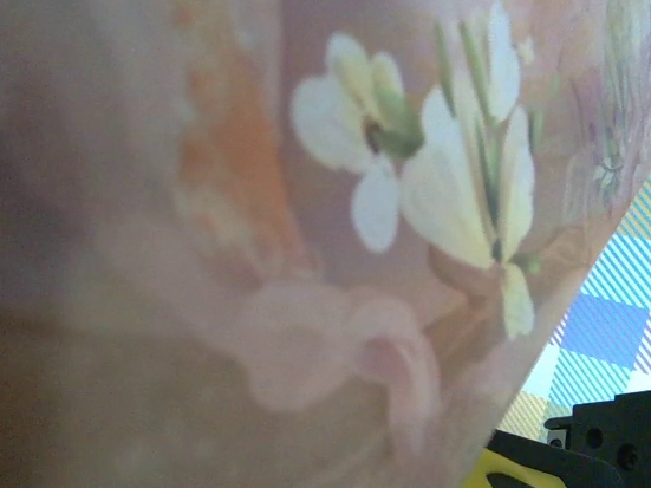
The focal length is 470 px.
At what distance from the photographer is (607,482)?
0.10 m

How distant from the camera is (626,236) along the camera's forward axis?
0.60 metres

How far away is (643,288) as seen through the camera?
60.0 centimetres

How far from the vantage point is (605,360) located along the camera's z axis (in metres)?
0.64

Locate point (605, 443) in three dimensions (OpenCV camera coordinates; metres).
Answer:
(0.076, 0.054, 0.127)

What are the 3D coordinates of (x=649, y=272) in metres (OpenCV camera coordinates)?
(0.406, 0.036, 0.593)

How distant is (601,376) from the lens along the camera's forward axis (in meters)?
0.65

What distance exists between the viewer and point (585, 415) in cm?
13.6

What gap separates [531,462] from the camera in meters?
0.10

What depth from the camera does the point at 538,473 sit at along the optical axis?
0.10 m

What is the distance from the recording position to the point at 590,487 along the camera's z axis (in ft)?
0.32

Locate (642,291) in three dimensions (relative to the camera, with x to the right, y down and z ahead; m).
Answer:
(0.402, 0.060, 0.601)
